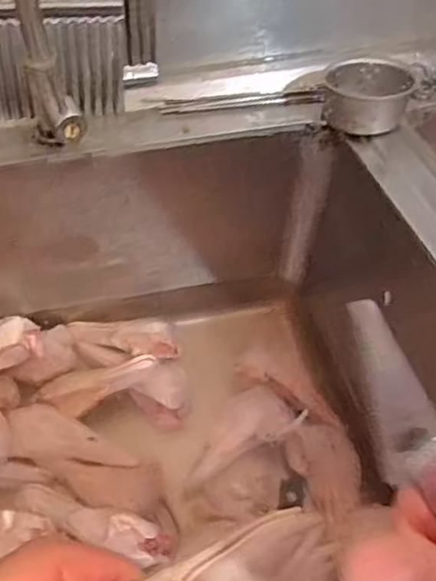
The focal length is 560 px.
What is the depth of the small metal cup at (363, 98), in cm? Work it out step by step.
Opposite edges: (322, 97), (412, 97)
Actual size ≈ 7.7 cm
Size in pixels = 412 − 322 = 90 px
Depth = focal length × actual size ÷ size in pixels = 560 × 7.7 ÷ 90 = 47.9 cm
